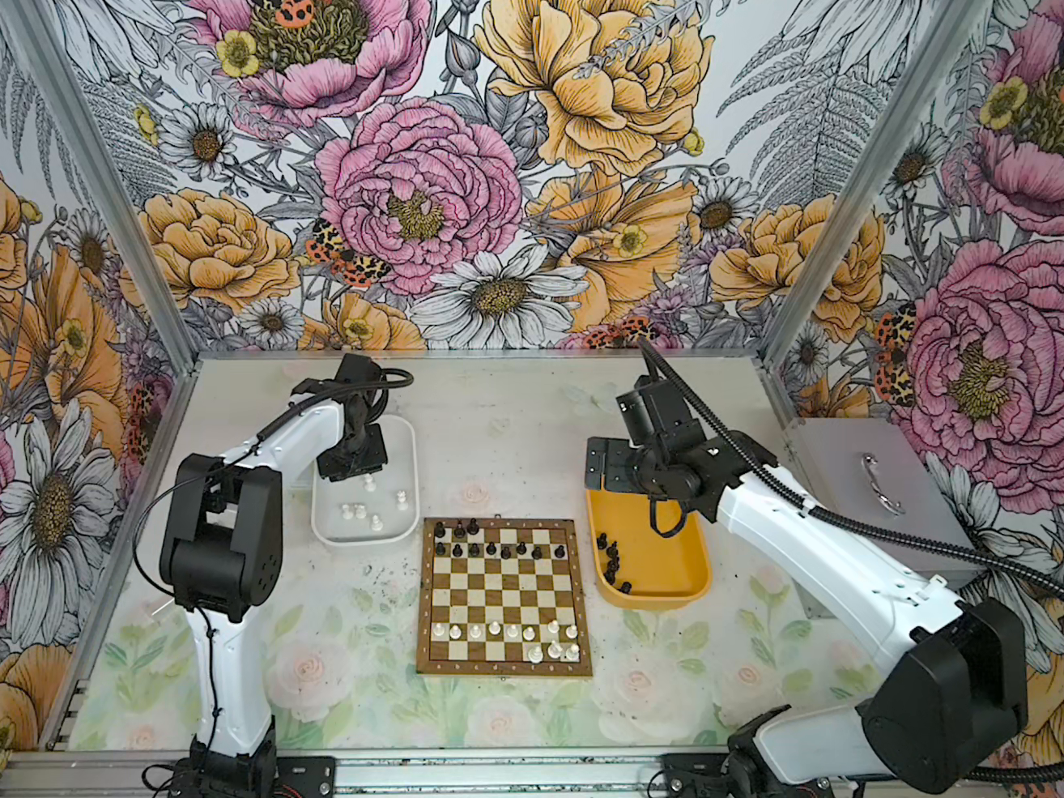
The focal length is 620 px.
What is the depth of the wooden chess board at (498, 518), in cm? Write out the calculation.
Endpoints: (425, 518), (571, 517)
Real size ~ 23.2 cm
Size in pixels = sqrt((571 - 425)**2 + (518 - 517)**2) = 146 px
Distance from the camera = focal length * real size / size in pixels = 620 * 23.2 / 146 = 98.5 cm
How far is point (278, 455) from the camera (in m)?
0.60
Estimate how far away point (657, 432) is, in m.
0.65
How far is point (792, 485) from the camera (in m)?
0.55
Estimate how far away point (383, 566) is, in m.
0.94
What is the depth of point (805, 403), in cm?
119.0
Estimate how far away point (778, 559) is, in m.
0.54
